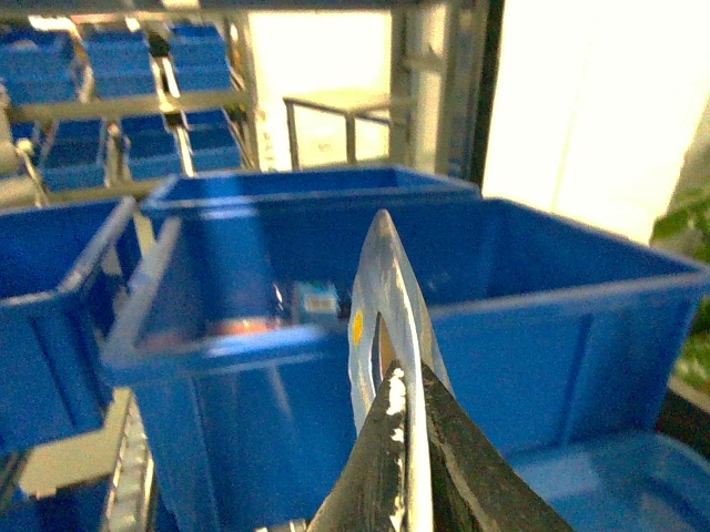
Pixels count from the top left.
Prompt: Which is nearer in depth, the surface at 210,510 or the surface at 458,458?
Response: the surface at 458,458

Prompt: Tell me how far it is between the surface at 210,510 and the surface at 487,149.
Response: 29.6 inches

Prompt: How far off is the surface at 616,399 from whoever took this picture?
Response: 15.6 inches

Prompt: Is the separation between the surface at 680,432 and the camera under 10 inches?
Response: nope

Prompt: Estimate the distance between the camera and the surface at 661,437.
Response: 15.8 inches

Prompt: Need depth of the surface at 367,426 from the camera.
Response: 3.0 inches

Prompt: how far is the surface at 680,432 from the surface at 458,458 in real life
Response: 19.7 inches

